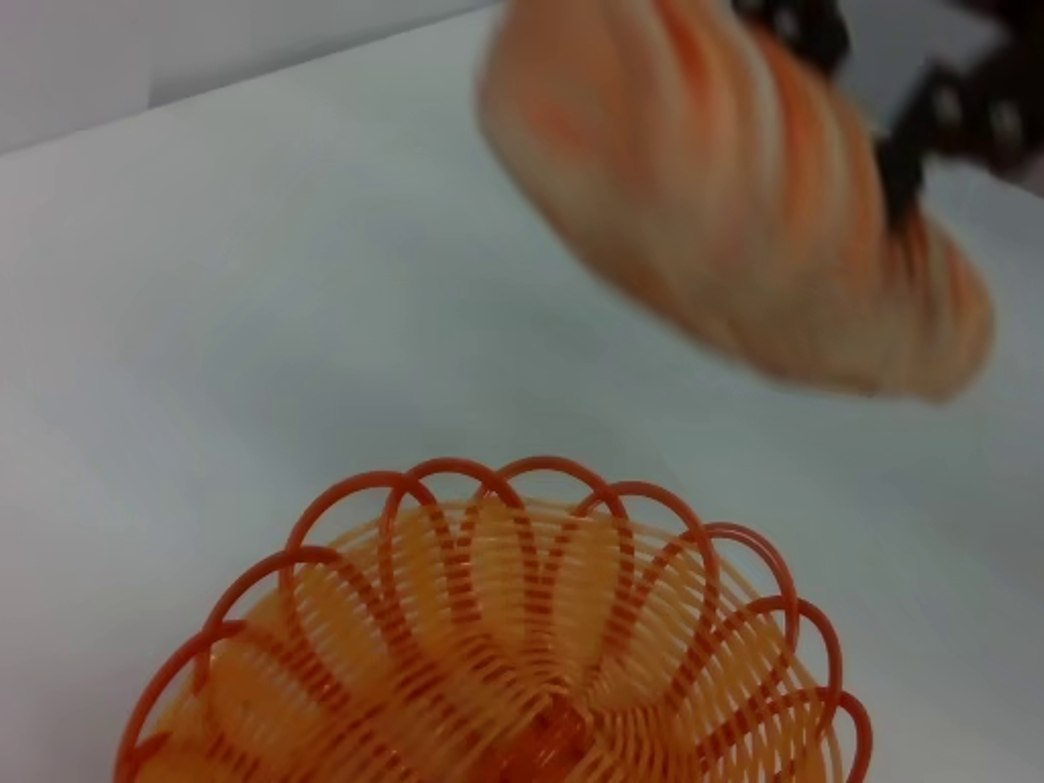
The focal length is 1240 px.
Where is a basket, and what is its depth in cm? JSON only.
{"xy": [490, 733], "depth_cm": 29.2}
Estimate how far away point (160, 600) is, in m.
0.31
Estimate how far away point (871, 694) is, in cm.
35.0
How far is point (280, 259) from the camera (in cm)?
45.1
